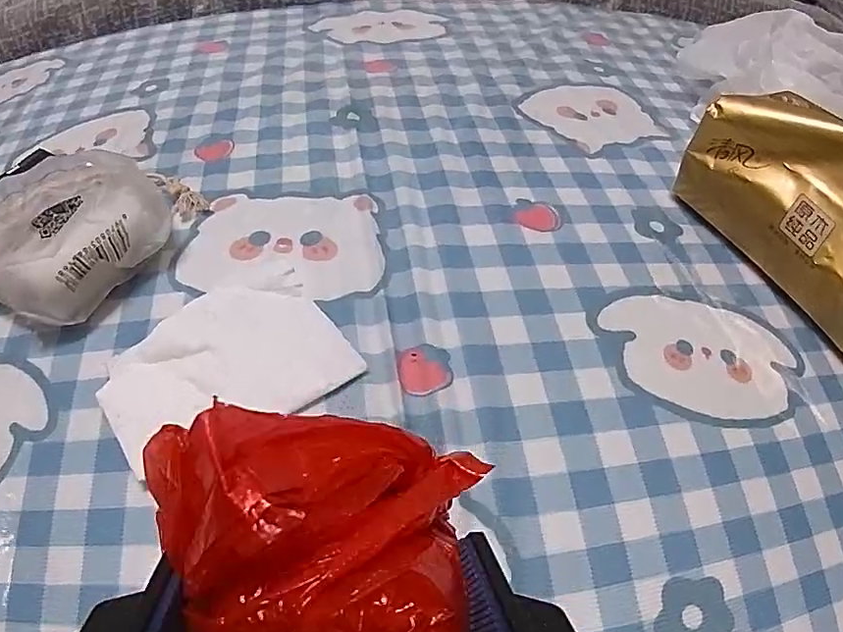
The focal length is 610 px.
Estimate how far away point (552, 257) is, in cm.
26.6
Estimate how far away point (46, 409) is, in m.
0.232
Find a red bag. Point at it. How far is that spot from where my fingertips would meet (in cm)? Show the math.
Where the fingertips would meet: pixel (339, 567), depth ≈ 12.9 cm
Red bag: pixel (305, 534), depth ≈ 9.4 cm
Forward = object depth - fingertip depth = 9.4 - 12.9 = -3.5 cm
Right of the fingertips ≈ -0.6 cm
Down from the fingertips ≈ -1.5 cm
Straight-line distance = √(forward² + right² + down²) = √((-3.5)² + (-0.6)² + (-1.5)²) = 3.9 cm
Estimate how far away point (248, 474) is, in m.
0.100
